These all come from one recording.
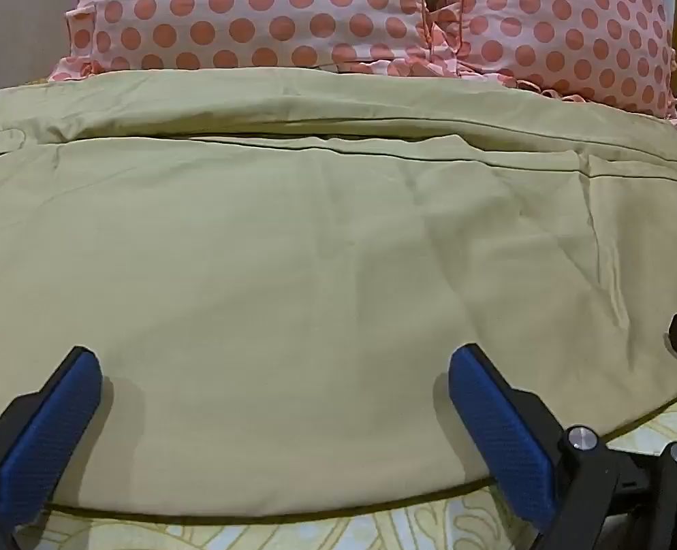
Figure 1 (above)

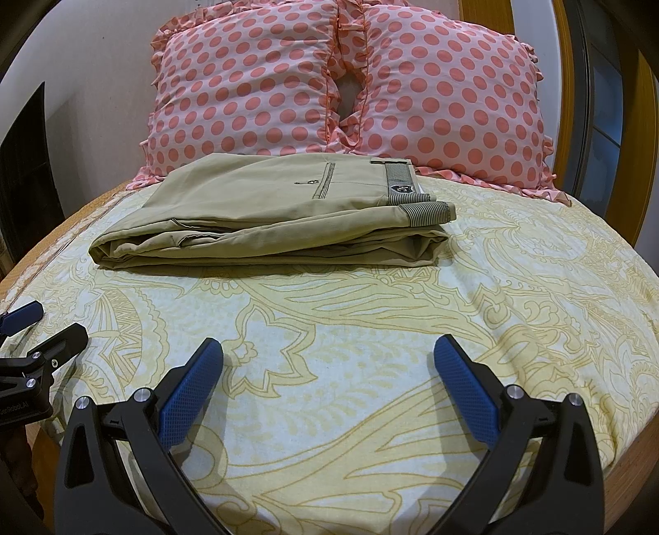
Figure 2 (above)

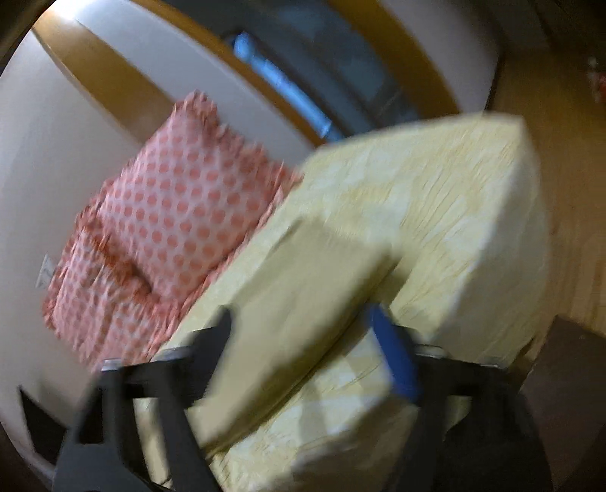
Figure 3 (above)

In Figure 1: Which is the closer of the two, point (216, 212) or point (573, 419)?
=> Point (573, 419).
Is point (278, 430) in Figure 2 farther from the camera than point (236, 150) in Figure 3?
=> No.
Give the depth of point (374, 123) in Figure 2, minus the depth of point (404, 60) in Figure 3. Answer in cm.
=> -54.5 cm.
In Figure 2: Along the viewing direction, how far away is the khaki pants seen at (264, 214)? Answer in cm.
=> Approx. 16.4 cm.
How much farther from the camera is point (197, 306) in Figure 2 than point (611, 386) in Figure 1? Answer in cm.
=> 2.2 cm.
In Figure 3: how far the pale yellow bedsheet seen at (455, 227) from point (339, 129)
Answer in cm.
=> Approx. 121.8 cm.
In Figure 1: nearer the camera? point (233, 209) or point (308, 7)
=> Point (233, 209).
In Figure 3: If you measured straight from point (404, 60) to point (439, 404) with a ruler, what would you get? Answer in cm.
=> Approx. 154.6 cm.
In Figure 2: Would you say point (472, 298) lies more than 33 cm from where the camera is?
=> No.
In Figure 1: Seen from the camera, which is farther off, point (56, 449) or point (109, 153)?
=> Point (109, 153).
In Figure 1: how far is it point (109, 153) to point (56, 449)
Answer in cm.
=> Approx. 19.7 cm.
